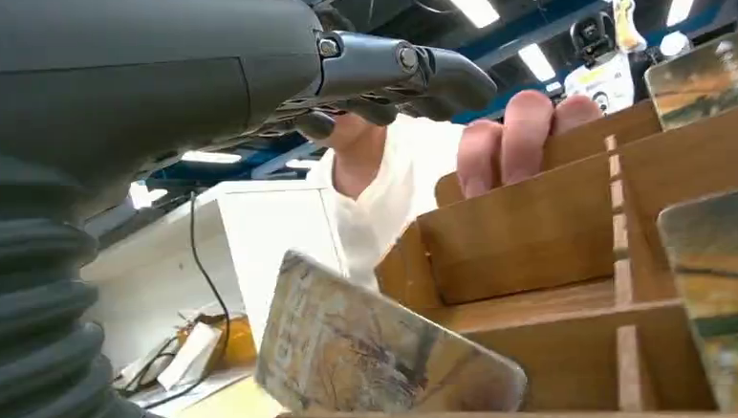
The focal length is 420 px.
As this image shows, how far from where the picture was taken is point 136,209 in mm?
582

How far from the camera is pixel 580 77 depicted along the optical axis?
178.8cm

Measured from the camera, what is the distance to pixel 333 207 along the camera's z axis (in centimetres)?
68.8

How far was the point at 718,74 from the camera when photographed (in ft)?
0.54

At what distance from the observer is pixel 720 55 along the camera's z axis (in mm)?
166

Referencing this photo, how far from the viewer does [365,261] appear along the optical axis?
72.7 cm
